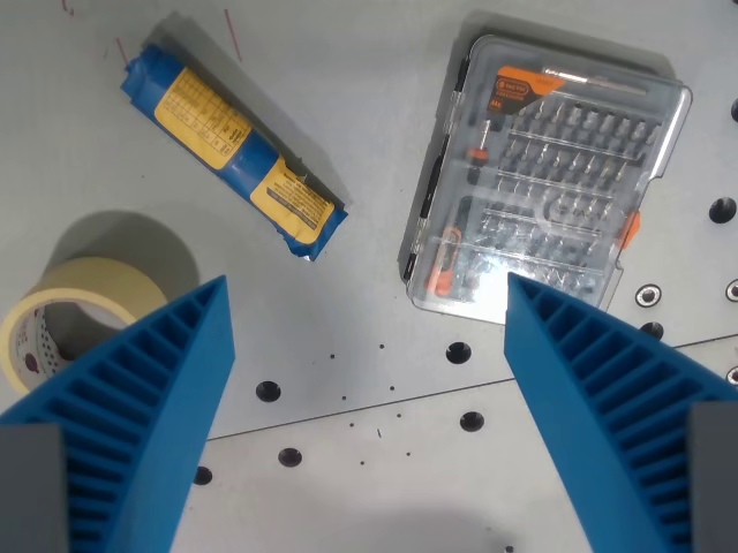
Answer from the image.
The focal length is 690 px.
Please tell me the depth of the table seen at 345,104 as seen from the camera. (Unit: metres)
0.423 m
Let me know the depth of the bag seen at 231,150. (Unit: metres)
0.404 m
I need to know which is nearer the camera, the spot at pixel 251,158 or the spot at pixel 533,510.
The spot at pixel 251,158
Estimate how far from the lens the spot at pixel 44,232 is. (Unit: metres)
0.453 m
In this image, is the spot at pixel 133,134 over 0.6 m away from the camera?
No
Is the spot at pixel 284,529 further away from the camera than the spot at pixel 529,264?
Yes
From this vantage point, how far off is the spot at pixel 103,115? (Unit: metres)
0.423 m
